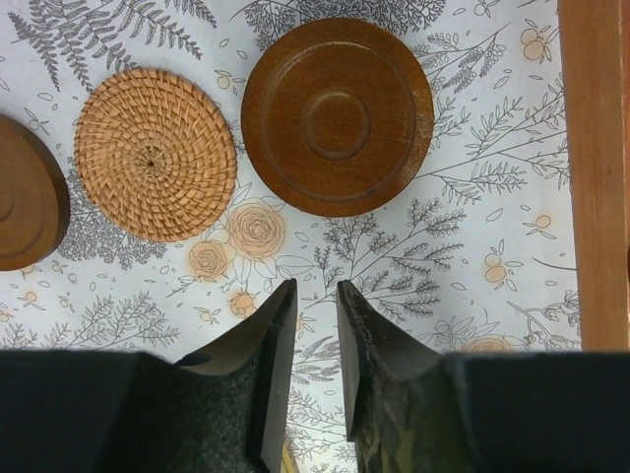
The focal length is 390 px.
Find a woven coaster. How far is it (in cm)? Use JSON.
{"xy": [156, 157], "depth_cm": 23.9}
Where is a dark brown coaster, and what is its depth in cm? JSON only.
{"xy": [338, 112], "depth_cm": 21.9}
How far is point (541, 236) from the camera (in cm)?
23.6
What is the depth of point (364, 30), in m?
0.202
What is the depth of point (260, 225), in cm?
25.2
